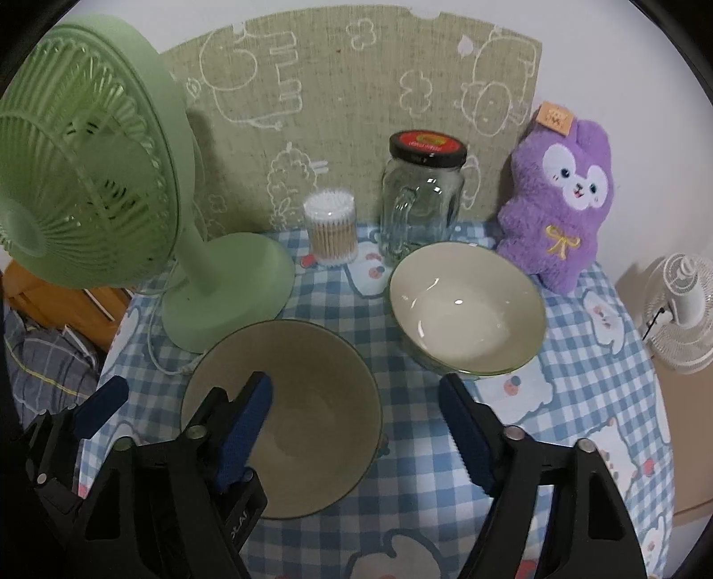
nearer of the spot at pixel 504,511 and the spot at pixel 276,206: The spot at pixel 504,511
nearer of the spot at pixel 371,255 and the spot at pixel 284,416: The spot at pixel 284,416
nearer of the spot at pixel 350,511 and the spot at pixel 178,345: The spot at pixel 350,511
camera-to-spot at pixel 512,215 distance: 26cm
real distance the spot at pixel 504,511 to the spot at pixel 512,215: 30cm
straight-line distance the spot at pixel 350,511 to the spot at pixel 276,206: 34cm
